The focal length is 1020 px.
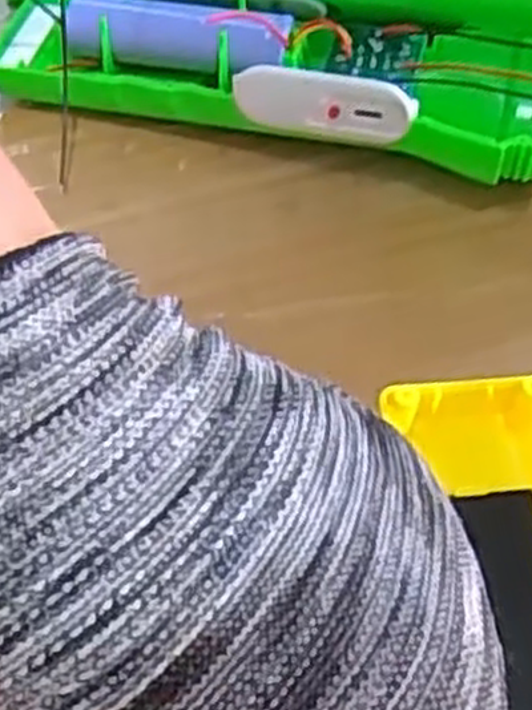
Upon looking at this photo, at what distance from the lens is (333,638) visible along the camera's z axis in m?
0.13

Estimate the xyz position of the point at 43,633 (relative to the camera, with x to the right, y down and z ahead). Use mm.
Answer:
(-28, 35, 125)

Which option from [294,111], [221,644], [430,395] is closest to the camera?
[221,644]

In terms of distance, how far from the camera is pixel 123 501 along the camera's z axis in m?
0.13

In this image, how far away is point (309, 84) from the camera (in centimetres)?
27.6

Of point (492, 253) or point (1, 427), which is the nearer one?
point (1, 427)

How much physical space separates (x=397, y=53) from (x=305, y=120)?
0.03 metres

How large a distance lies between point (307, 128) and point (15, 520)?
0.18 meters

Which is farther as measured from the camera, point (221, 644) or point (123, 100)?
point (123, 100)

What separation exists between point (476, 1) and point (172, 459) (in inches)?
7.98

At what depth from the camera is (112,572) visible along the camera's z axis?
0.13m

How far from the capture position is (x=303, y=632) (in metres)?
0.13

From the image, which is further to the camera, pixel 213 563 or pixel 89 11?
pixel 89 11

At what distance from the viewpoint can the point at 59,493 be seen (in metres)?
0.13

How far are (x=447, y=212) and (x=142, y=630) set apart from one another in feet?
0.65

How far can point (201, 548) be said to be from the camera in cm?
13.2

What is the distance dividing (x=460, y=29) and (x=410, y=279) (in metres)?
0.07

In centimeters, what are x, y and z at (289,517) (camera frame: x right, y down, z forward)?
(0.3, 2.2, 13.8)

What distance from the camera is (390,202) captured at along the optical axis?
0.976ft

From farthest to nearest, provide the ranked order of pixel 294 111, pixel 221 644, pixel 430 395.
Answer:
pixel 294 111 > pixel 430 395 > pixel 221 644

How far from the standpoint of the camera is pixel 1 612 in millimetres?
126

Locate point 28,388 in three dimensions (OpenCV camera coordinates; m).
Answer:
(-0.033, 0.005, 0.138)
